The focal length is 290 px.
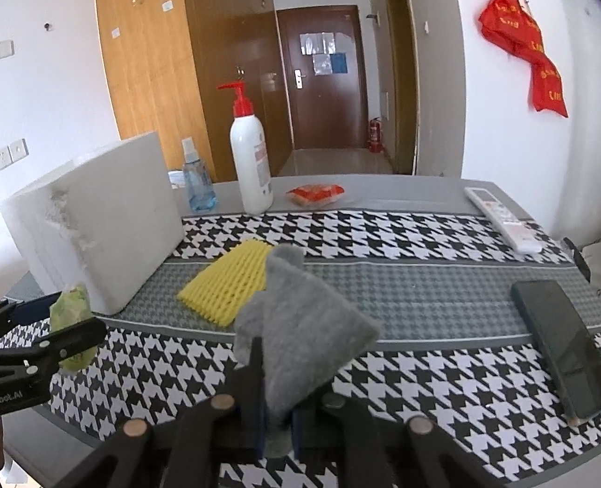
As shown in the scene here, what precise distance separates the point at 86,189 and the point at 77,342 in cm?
15.6

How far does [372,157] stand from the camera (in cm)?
329.0

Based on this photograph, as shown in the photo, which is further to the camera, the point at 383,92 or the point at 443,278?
the point at 383,92

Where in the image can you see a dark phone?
(565, 346)

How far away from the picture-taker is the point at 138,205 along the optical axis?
0.949ft

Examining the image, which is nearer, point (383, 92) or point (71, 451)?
point (71, 451)

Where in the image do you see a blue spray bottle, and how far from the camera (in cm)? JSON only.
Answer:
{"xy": [194, 178], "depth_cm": 43.8}

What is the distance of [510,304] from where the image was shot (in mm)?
227

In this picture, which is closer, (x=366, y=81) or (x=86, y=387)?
(x=86, y=387)

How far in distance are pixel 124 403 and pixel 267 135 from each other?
8.689ft

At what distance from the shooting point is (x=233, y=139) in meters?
0.374

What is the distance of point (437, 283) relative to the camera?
0.266 m

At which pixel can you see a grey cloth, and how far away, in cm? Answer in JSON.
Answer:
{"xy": [299, 323], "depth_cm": 8.4}

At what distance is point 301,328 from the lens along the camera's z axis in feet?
0.273

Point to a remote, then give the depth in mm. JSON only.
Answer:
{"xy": [502, 223], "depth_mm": 326}

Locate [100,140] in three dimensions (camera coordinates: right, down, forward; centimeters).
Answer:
(-109.2, -61.5, 123.8)

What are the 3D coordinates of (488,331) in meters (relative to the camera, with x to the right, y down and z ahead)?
(0.170, 0.072, 0.206)

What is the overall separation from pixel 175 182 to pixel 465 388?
1.488m

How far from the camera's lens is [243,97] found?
36.0cm

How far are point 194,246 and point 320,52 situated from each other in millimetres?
3710

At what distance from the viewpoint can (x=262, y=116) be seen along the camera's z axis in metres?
2.374
